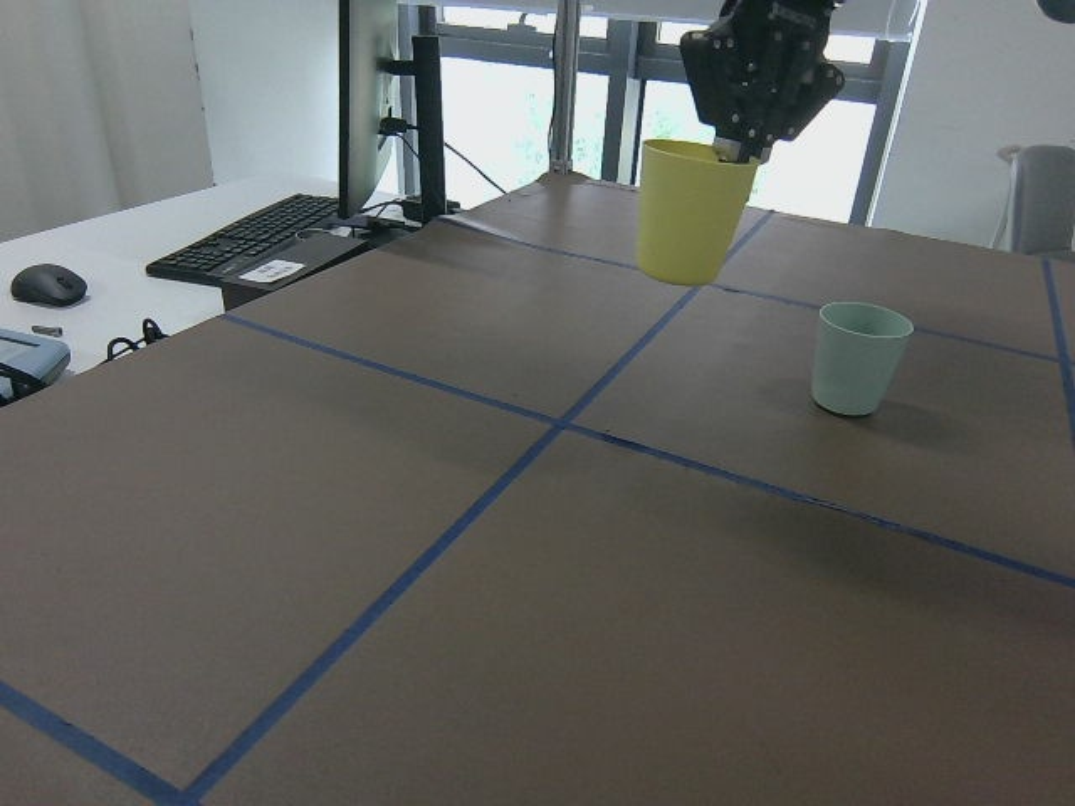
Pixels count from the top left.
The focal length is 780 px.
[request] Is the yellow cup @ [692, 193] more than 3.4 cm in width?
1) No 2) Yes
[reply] 2
